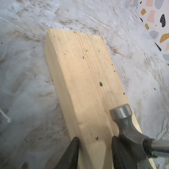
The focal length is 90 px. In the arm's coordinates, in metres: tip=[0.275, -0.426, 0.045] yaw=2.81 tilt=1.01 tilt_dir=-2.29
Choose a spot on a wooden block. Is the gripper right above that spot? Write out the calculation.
Wooden block: at (85, 73)
Spot straight below the gripper: (95, 141)
Error right in the picture ≈ -0.017 m
Error up in the picture ≈ 0.065 m
Picture right, in the arm's axes = (cos(yaw), sin(yaw)) = (cos(2.81), sin(2.81)) = (-0.946, 0.326)
Picture up, in the arm's axes = (-sin(yaw), cos(yaw)) = (-0.326, -0.946)
Move = error right × picture right + error up × picture up = -0.017 × (-0.946, 0.326) + 0.065 × (-0.326, -0.946) = (-0.005, -0.067) m
Target = tip + move = (0.275, -0.426) + (-0.005, -0.067) = (0.270, -0.493) m
Length of the move = √((-0.005)² + (-0.067)²) = 0.067 m
Lined up (within 0.02 m)? 0.067 ≥ 0.02, so no
